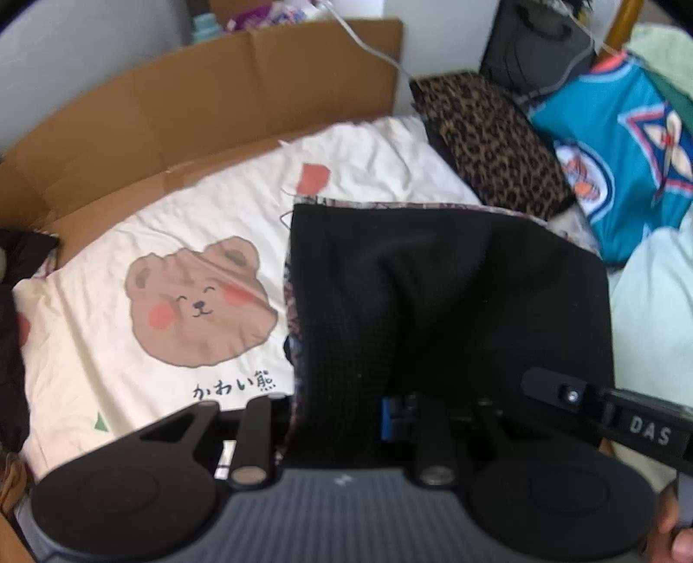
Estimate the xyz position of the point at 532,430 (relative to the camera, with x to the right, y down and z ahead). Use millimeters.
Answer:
(52, 34, 73)

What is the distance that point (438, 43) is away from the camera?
1.336ft

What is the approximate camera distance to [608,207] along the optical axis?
368 mm

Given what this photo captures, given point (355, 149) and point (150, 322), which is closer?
point (150, 322)

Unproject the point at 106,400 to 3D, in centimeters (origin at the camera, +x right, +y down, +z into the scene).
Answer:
(-31.0, 12.4, 32.3)

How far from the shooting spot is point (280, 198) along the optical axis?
44.7 centimetres

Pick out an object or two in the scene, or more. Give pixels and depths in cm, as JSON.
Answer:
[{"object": "bear-print sheet", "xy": [108, 347], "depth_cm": 35.4}]

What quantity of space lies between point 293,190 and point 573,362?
1.377 feet

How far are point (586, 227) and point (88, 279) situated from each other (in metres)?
0.85

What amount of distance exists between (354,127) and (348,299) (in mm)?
455

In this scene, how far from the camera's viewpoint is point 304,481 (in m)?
0.06

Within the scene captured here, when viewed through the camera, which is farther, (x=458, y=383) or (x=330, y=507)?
(x=458, y=383)

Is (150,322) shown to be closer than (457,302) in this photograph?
No

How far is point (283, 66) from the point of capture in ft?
1.29

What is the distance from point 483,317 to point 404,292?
64 mm

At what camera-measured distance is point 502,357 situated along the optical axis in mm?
169

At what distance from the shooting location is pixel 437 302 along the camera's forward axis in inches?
6.00

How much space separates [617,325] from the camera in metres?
0.31
